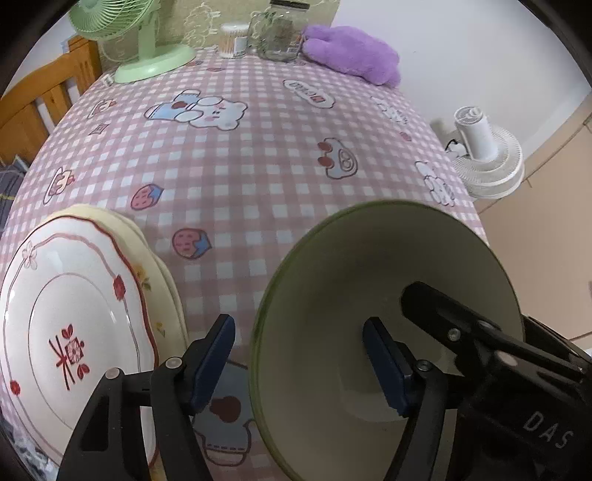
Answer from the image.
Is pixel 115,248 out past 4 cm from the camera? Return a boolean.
true

